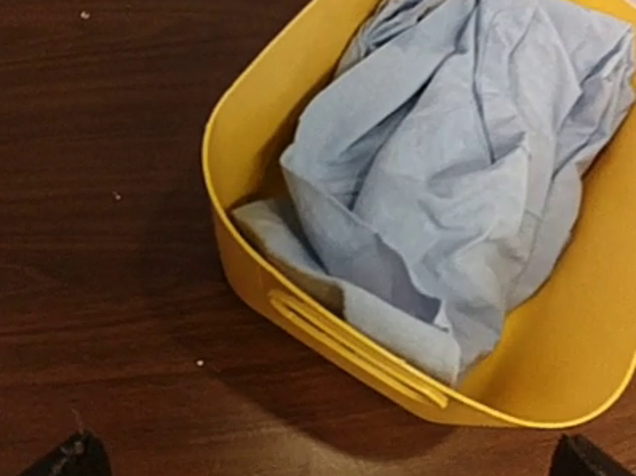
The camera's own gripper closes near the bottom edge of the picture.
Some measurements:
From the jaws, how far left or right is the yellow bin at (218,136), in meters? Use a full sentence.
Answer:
The lateral offset of the yellow bin at (218,136) from the gripper fingertips is 0.045 meters left.
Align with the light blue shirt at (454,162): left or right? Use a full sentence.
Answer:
Compared with the jaws, the light blue shirt at (454,162) is off to the right.
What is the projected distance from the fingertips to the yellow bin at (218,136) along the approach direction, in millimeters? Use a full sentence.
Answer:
The approach-axis offset between the TCP and the yellow bin at (218,136) is 143 millimeters.
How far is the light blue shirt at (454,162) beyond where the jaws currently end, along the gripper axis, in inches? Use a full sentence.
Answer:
The along-axis distance from the fingertips to the light blue shirt at (454,162) works out to 8.9 inches.
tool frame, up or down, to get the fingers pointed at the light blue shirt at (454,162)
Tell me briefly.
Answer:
Move the gripper down.
